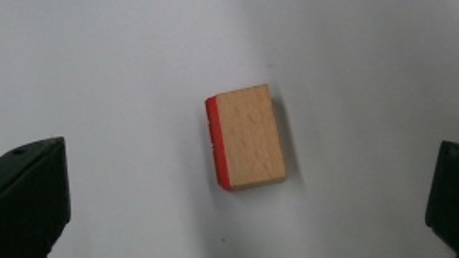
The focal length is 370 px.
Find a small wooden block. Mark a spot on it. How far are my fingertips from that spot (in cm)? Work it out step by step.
Where the fingertips would meet: at (239, 142), depth: about 11.2 cm
Small wooden block: at (248, 162), depth: about 13.1 cm
Ahead = object depth - fingertip depth = 13.1 - 11.2 = 1.9 cm
Right of the fingertips: about 0.5 cm
Down from the fingertips: about 0.8 cm
Total distance = sqrt(ahead^2 + right^2 + down^2) = sqrt(1.9^2 + 0.5^2 + 0.8^2) = 2.1 cm
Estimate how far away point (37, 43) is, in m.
0.17
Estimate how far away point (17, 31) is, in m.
0.18
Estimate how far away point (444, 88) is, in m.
0.14
